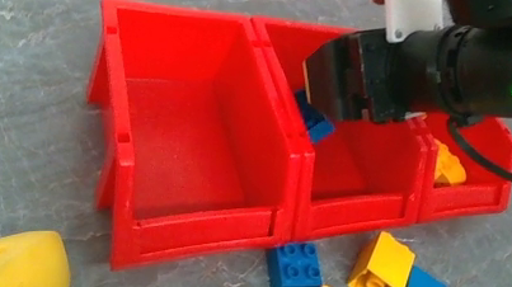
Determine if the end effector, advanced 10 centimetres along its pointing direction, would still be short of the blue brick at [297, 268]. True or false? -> True
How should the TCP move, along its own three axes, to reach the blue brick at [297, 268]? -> Left 0.6 centimetres, down 20.1 centimetres, forward 18.0 centimetres
